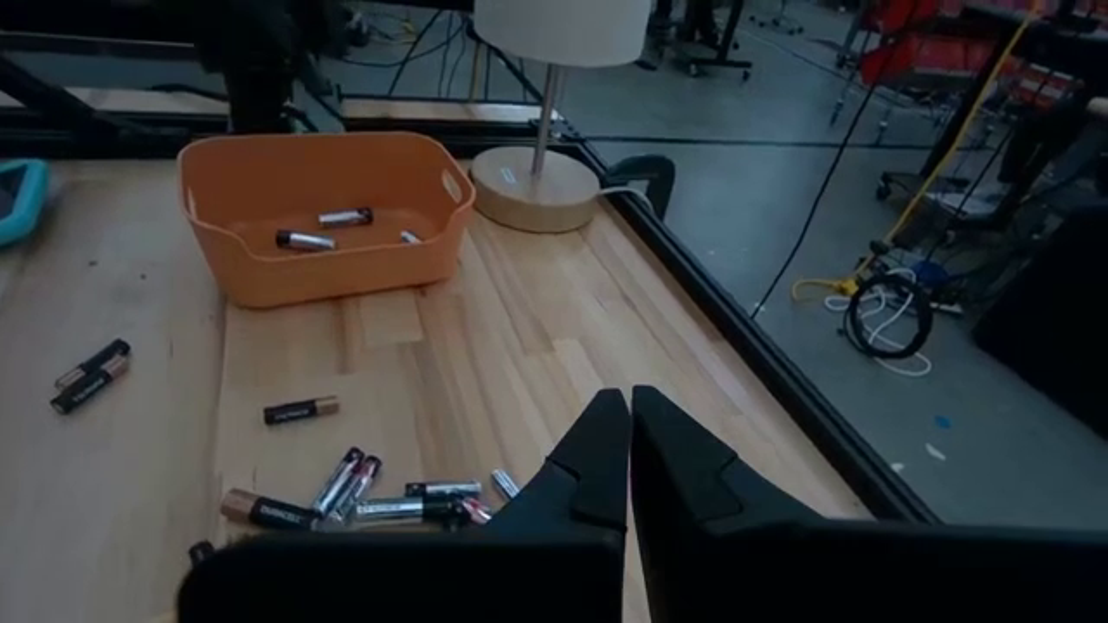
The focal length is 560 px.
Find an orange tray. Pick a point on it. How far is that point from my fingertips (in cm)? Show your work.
Where the fingertips would meet: at (613, 409), depth ≈ 10.9 cm
Orange tray: at (264, 182), depth ≈ 47.8 cm
Ahead = object depth − fingertip depth = 47.8 − 10.9 = 36.9 cm
Right of the fingertips ≈ -26.4 cm
Down from the fingertips ≈ -13.1 cm
Total distance = √(ahead² + right² + down²) = √(36.9² + (-26.4)² + (-13.1)²) = 47.2 cm
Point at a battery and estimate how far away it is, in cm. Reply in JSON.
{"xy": [298, 241], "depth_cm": 47.4}
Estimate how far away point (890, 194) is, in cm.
308.1
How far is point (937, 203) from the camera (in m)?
2.66
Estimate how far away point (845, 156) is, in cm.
351.8
